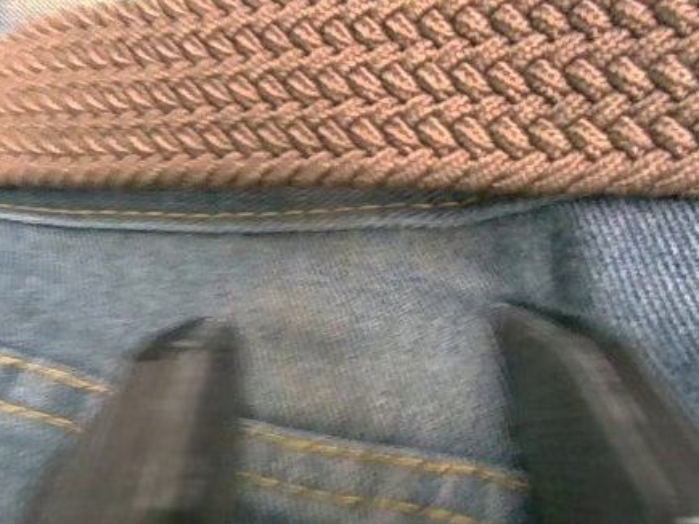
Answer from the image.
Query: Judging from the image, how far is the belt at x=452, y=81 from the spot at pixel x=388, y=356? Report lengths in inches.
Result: 1.7
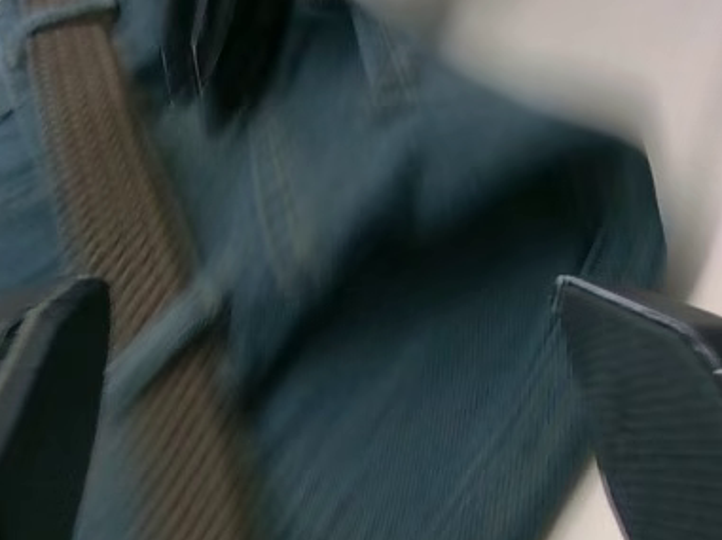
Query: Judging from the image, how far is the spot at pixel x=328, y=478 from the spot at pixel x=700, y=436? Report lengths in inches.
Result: 4.2
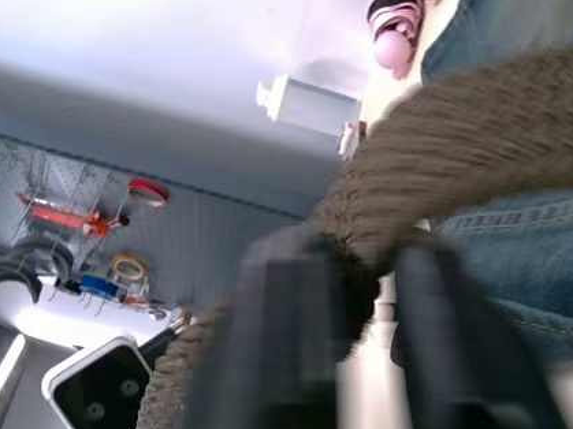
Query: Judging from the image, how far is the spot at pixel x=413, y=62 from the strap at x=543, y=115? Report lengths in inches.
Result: 22.2
